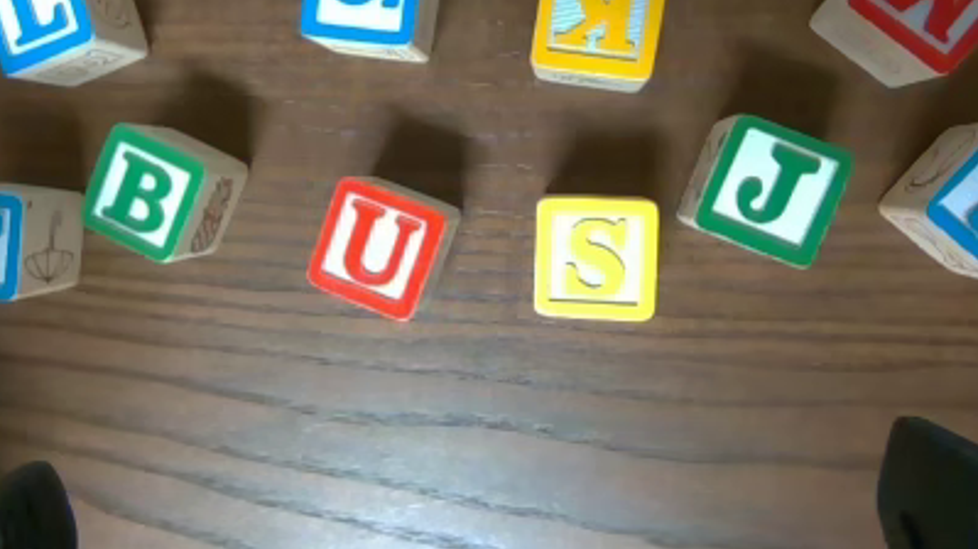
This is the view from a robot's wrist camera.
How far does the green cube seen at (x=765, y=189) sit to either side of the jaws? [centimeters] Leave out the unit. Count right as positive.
7.5

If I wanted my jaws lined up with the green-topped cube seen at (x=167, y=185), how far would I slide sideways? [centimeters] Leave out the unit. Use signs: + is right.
-7.7

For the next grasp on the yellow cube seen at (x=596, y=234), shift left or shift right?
right

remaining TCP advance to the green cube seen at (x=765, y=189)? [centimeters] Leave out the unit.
10.6

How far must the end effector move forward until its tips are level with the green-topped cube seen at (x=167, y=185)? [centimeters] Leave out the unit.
12.7

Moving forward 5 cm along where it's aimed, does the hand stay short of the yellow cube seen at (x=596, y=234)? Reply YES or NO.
YES.

